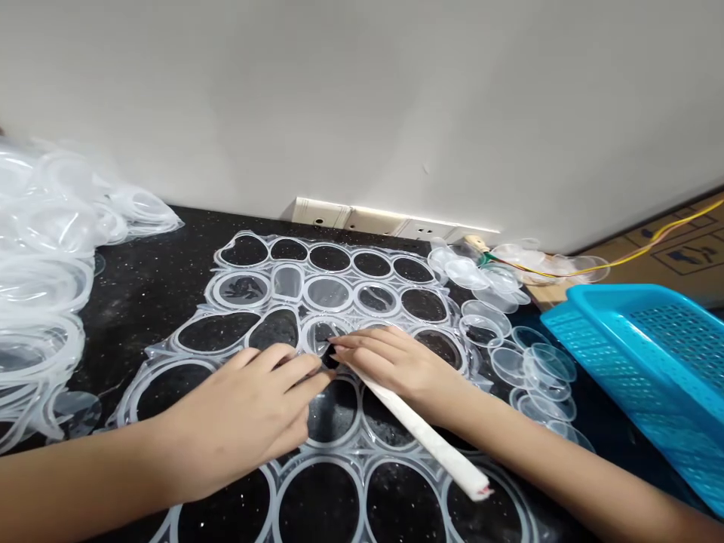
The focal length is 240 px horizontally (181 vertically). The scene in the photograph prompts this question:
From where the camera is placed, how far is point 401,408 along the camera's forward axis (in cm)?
15.4

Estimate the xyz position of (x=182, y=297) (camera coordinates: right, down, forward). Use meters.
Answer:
(-0.184, 0.035, 0.211)

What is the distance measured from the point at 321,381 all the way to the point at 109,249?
0.954ft

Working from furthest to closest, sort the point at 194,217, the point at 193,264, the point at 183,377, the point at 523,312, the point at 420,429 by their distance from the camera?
the point at 523,312 > the point at 194,217 > the point at 193,264 > the point at 183,377 > the point at 420,429

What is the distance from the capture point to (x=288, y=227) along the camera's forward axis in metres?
0.342

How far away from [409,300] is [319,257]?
0.138m

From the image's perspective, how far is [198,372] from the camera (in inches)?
7.05

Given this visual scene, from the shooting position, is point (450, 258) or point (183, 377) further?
point (450, 258)

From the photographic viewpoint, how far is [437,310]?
318 mm

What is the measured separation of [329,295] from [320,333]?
6.0 centimetres

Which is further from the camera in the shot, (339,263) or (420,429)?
(339,263)

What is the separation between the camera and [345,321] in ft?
0.852

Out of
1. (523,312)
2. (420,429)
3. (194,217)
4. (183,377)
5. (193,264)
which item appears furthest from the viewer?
(523,312)

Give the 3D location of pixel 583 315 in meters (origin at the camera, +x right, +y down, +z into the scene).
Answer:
(0.235, 0.063, 0.306)

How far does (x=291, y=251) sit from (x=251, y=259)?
0.182ft

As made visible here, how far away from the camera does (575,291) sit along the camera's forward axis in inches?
12.67

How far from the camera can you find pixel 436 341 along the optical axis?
285 mm

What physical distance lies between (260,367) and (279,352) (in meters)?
0.019

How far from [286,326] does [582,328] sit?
1.082 ft

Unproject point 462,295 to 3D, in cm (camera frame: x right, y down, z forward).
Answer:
(13.4, 4.4, 35.9)

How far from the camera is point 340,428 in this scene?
7.41 inches

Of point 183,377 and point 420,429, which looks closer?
point 420,429

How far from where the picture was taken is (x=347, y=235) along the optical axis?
378 millimetres
